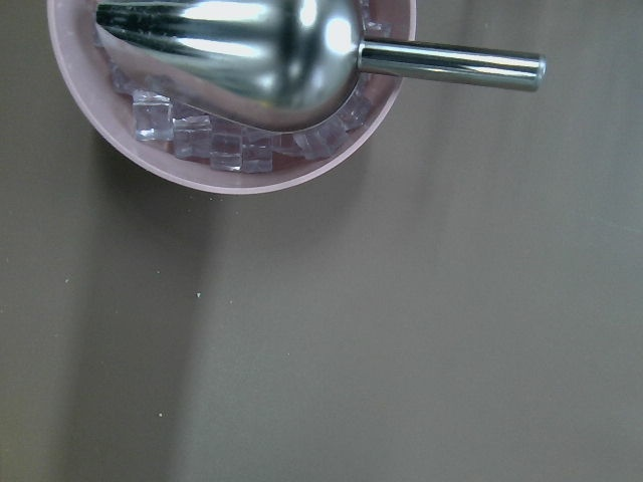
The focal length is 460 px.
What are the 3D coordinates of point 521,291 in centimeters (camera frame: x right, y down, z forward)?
(16.1, 4.2, 37.6)

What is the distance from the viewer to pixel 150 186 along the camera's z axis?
0.350m

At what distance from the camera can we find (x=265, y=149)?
305 millimetres

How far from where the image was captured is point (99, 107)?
0.266 meters

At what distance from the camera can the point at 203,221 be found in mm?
355

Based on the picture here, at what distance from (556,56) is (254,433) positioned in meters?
0.381

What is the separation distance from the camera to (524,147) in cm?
36.8

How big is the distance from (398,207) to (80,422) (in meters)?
0.298

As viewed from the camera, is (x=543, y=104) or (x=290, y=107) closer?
(x=290, y=107)

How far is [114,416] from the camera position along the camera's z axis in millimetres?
360

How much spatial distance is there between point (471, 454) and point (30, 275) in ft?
1.231

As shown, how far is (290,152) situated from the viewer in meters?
0.302

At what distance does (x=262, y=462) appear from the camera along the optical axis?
1.217 ft

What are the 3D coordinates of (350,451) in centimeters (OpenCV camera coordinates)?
(2.2, 17.1, 37.5)

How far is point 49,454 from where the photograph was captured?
0.359 metres

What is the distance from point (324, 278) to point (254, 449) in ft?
0.483

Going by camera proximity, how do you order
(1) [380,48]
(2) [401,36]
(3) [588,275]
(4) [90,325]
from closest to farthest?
(1) [380,48] < (2) [401,36] < (4) [90,325] < (3) [588,275]

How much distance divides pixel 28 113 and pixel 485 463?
1.475 feet

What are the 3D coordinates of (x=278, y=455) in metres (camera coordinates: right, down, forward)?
(-0.035, 0.173, 0.371)

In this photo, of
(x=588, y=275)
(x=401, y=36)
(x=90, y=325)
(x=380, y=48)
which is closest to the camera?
(x=380, y=48)

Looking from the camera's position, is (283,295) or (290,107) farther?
(283,295)

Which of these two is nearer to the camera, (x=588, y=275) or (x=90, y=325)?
(x=90, y=325)
